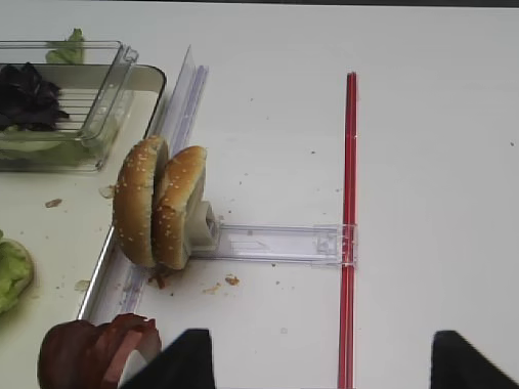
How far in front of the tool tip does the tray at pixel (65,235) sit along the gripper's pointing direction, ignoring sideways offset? 28.6 centimetres from the fingertips.
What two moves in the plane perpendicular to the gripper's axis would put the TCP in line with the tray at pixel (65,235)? Go 21.0 centimetres to the left and 8.3 centimetres down.
